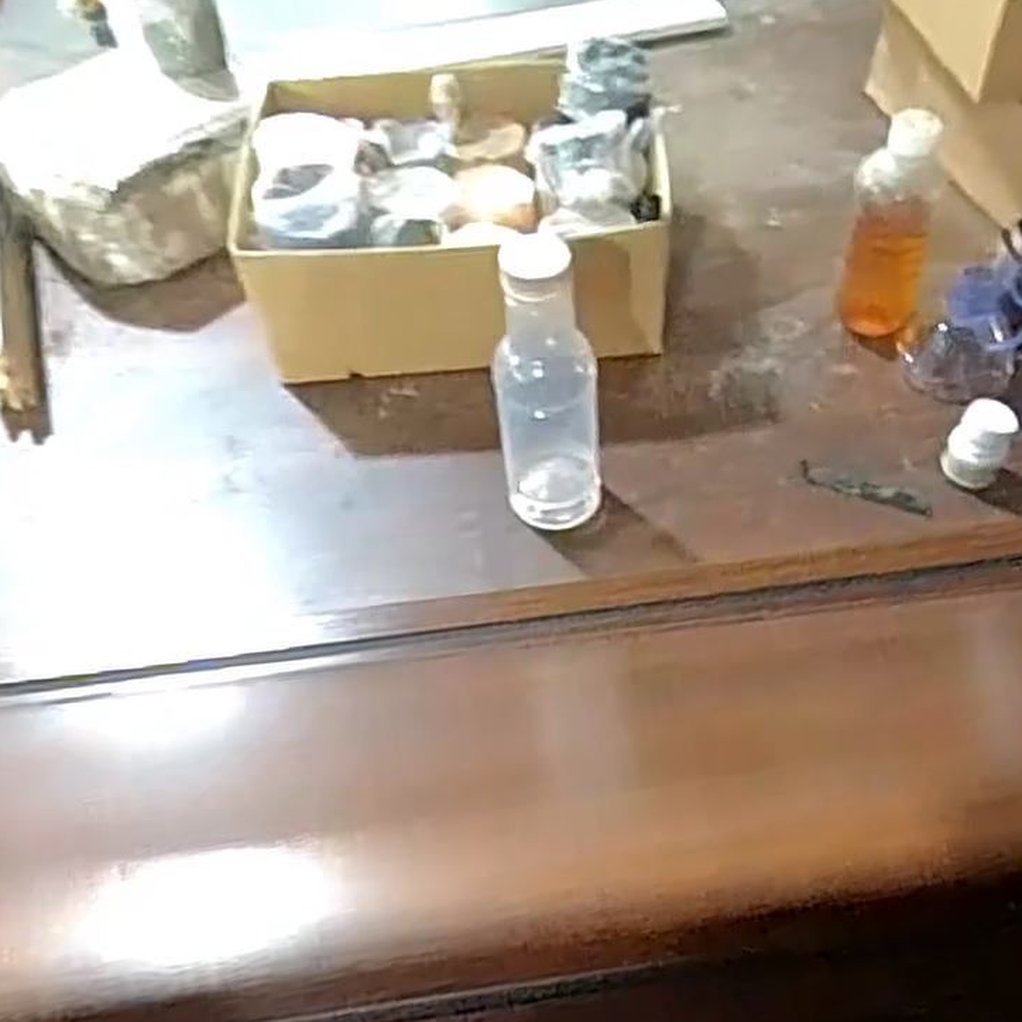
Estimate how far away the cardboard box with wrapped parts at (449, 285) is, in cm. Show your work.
Edges: (231, 220), (673, 220)
Actual span ≈ 36.4 cm
Span in pixels = 673 - 231 = 442 px
Focal length ≈ 1000 px
Distance from the camera = focal length * actual span / span in pixels = 1000 * 36.4 / 442 = 82.4 cm
